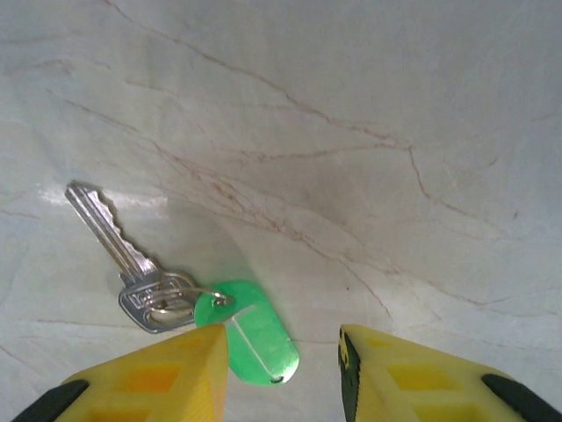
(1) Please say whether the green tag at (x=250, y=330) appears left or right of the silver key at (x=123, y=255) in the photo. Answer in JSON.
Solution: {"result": "right"}
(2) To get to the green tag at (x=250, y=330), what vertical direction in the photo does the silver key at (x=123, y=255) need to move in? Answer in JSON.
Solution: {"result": "down"}
